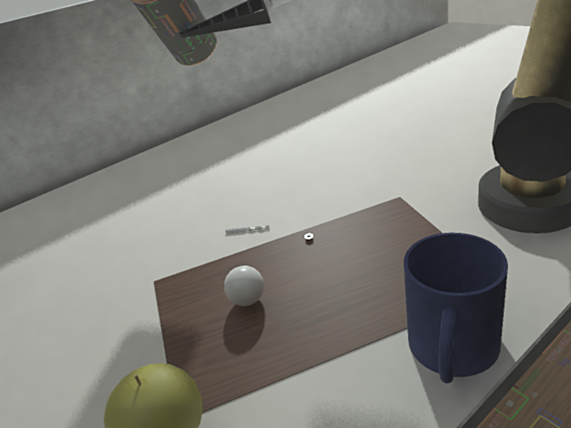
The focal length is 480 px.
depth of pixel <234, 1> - 994 millimeters.
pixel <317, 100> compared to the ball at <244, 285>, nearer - The ball at <244, 285>.
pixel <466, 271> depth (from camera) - 436 millimeters.
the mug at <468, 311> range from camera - 364 millimeters.
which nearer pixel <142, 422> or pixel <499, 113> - Pixel <142, 422>.
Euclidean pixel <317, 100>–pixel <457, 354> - 745 millimeters.
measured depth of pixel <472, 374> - 404 millimeters.
